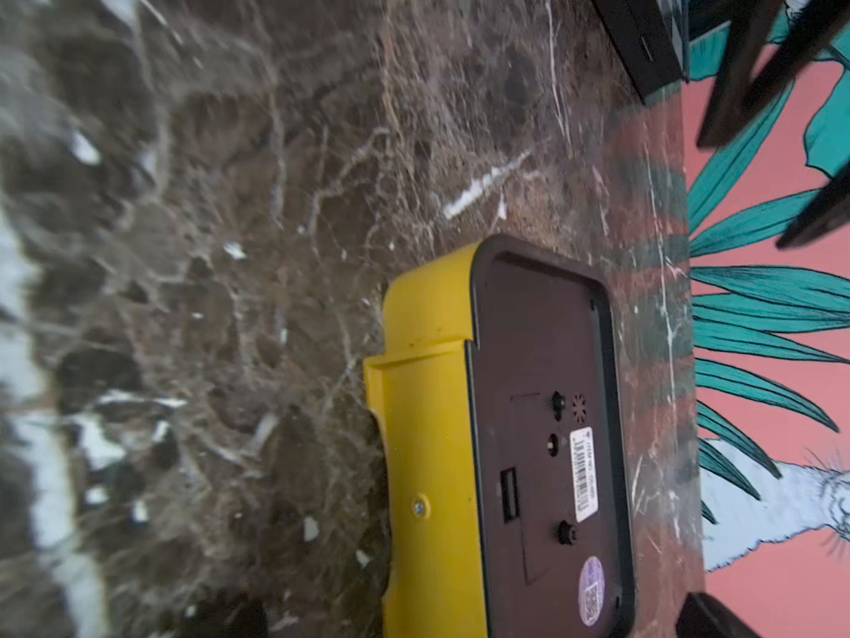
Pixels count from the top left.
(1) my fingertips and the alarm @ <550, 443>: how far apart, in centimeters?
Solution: 6.4cm
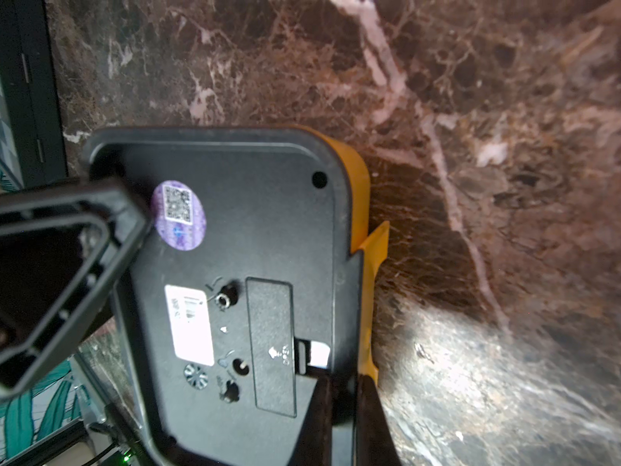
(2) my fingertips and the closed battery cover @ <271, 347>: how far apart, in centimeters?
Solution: 3.0cm
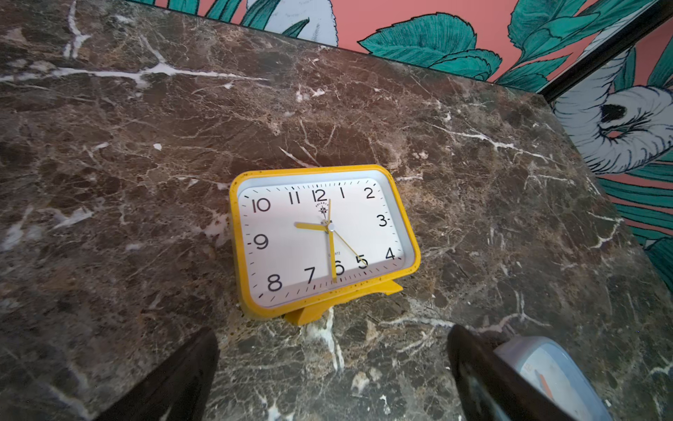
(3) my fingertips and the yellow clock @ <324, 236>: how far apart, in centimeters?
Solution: 9.9cm
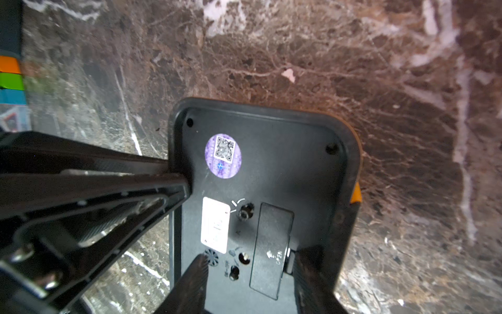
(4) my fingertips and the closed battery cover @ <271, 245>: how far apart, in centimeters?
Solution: 1.4cm
